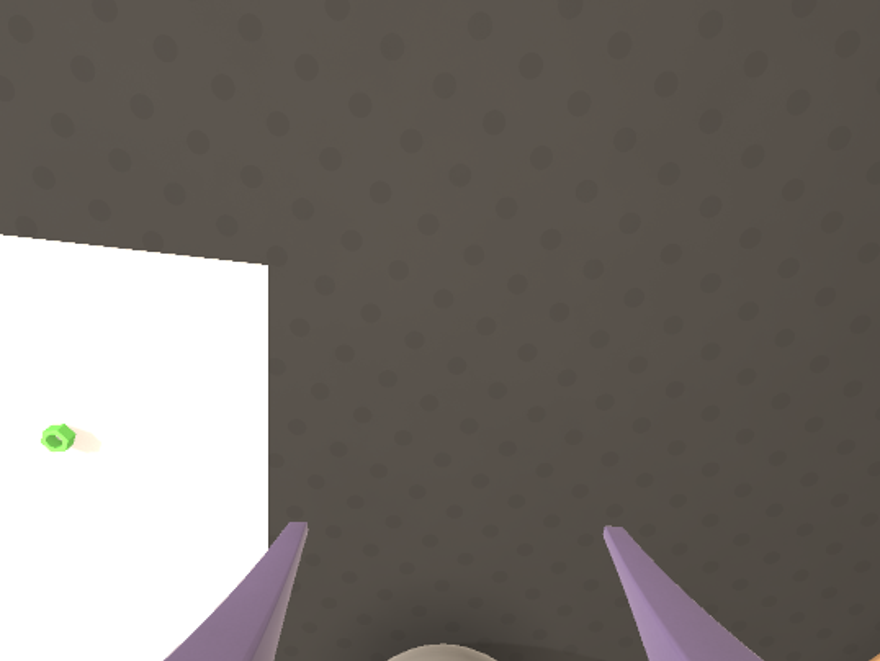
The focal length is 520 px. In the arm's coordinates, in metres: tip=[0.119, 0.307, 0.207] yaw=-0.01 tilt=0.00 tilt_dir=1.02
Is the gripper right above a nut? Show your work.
Nut: pixel (54, 442)
Spot straight below the gripper: (445, 372)
Error right in the image ≈ -0.206 m
Error up in the image ≈ -0.043 m
Image right, in the arm's axes = (cos(yaw), sin(yaw)) = (cos(-0.01), sin(-0.01)) = (1.000, -0.010)
Image up, in the arm's axes = (-sin(yaw), cos(yaw)) = (0.010, 1.000)
Move = error right × image right + error up × image up = -0.206 × (1.000, -0.010) + (-0.043) × (0.010, 1.000) = (-0.206, -0.041) m
New position = tip + move = (0.119, 0.307) + (-0.206, -0.041) = (-0.087, 0.266) m
Length of the move = √((-0.206)² + (-0.041)²) = 0.210 m
Lined up (within 0.02 m)? 0.210 ≥ 0.02, so no
